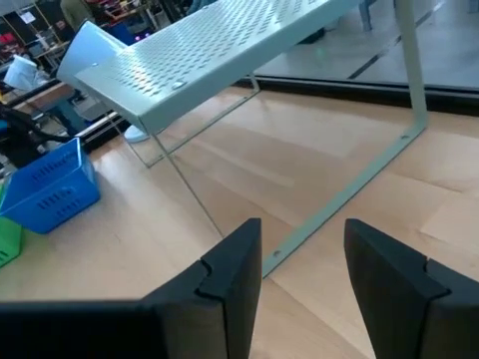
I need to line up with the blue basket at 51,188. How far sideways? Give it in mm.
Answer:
304 mm left
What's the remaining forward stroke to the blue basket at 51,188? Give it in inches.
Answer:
11.4 in
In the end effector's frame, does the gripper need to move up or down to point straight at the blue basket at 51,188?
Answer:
down
